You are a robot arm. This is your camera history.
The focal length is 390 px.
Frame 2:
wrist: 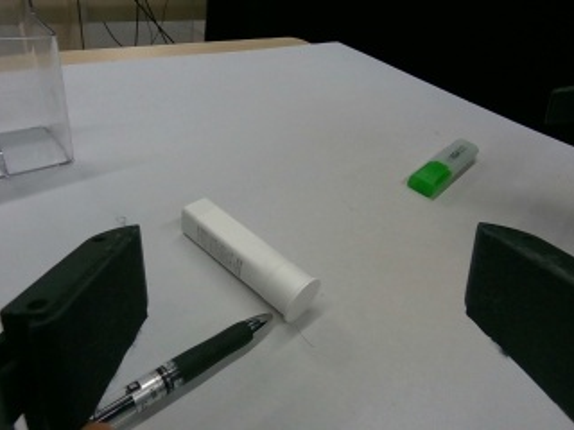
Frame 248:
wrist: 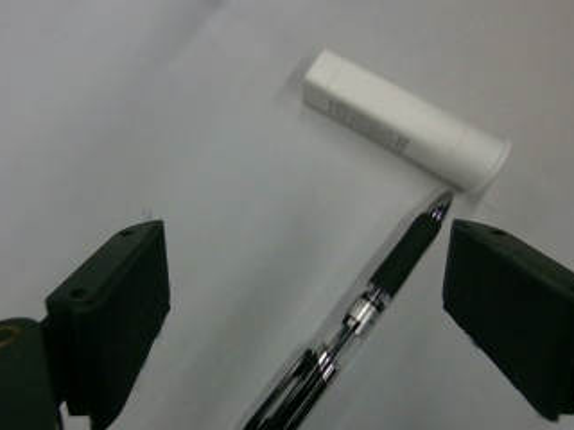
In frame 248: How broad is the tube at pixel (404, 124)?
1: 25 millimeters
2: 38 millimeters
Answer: 1
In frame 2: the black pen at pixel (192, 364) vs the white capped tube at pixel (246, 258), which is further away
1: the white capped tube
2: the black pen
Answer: 1
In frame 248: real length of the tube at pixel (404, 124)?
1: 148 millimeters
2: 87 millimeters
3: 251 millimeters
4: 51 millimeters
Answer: 2
